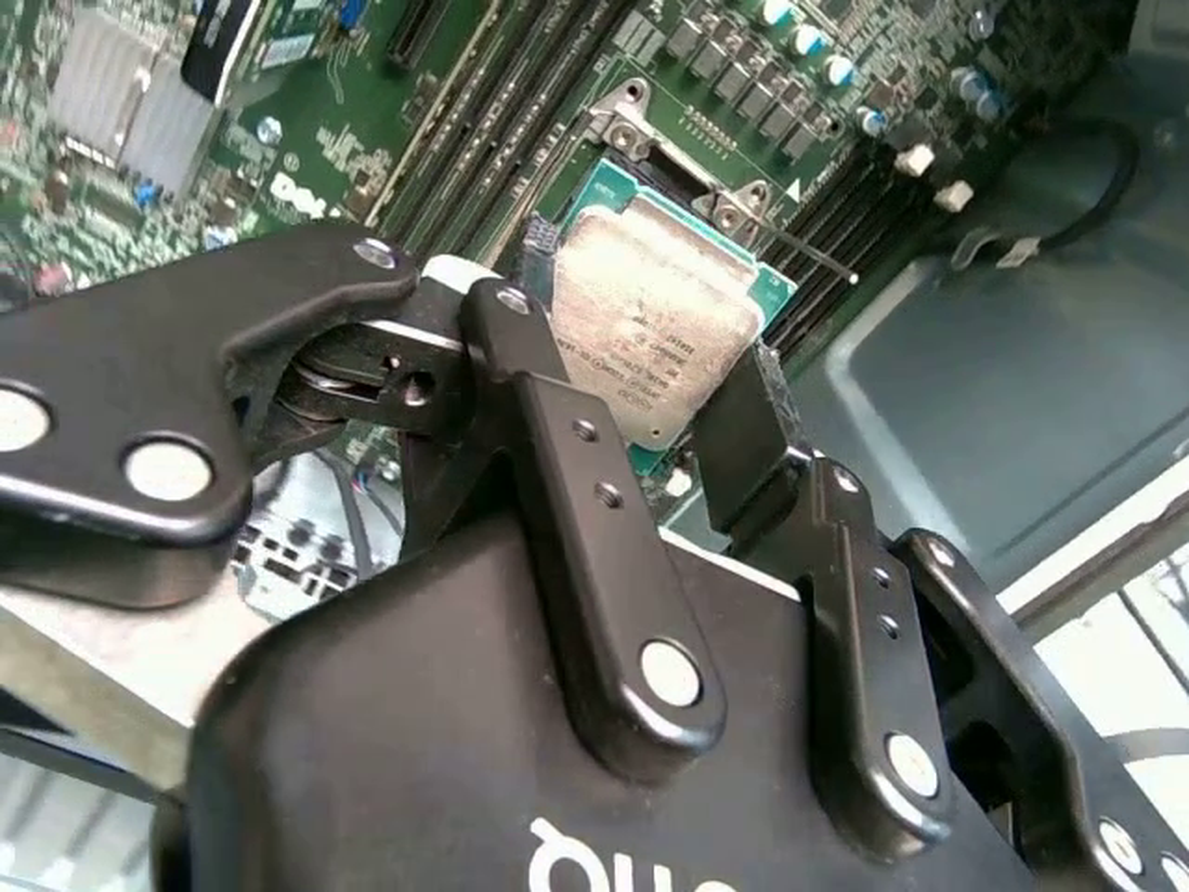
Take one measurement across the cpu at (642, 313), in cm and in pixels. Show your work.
Physical size ≈ 4.4 cm
Edges: (554, 251), (727, 373)
Apparent size = √((727 - 554)² + (373 - 251)²) = 212 px
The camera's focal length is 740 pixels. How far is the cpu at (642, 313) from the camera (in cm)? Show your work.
Distance = focal length × physical size / apparent size = 740 × 4.4 / 212 = 15.4 cm
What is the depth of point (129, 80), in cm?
23.1
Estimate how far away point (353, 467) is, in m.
0.320
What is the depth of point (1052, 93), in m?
0.247
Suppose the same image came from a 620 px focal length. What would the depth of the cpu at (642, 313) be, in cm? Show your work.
Distance = focal length × physical size / apparent size = 620 × 4.4 / 212 = 12.9 cm
